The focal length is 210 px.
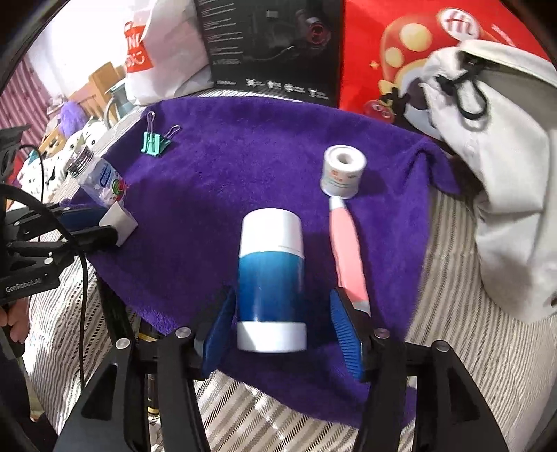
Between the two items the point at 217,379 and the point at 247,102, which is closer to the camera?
the point at 217,379

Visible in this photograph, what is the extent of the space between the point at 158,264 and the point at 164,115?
212mm

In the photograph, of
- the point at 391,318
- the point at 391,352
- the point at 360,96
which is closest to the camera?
the point at 391,352

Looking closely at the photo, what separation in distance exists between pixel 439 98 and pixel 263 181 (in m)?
0.157

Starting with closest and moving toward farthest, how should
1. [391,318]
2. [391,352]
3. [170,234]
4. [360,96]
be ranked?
[391,352]
[391,318]
[170,234]
[360,96]

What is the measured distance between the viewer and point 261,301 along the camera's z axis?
0.096 metres

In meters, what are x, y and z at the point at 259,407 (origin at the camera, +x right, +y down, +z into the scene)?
(-0.014, 0.105, 0.100)

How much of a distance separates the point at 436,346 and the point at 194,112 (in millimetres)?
301

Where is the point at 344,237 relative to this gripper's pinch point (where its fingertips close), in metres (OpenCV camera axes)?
(0.038, -0.036, 0.002)

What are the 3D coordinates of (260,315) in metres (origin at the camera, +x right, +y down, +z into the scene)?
(-0.010, 0.036, 0.093)

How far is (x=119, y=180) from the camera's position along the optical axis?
171 mm

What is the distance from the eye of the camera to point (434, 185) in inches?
6.27

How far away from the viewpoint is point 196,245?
0.150 metres

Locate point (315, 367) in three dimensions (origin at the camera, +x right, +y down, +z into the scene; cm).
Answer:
(1.9, 7.6, 10.6)

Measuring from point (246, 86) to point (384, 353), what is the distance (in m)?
0.341

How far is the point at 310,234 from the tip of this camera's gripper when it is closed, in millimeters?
45

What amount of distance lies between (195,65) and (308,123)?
245 mm

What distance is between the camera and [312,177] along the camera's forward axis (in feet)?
0.561

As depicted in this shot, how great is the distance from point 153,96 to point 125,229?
291mm

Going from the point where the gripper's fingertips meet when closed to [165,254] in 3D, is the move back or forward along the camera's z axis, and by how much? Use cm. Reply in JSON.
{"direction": "forward", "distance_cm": 2.0}

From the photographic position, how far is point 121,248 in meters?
0.155

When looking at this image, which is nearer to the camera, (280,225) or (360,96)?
(280,225)

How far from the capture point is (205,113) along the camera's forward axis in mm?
211

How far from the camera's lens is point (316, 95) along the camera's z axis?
0.729 feet

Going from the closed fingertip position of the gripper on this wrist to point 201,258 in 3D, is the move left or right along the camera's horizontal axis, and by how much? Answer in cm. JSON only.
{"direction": "left", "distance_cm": 6.0}

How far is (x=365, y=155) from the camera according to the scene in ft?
0.556

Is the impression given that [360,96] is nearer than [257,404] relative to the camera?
No
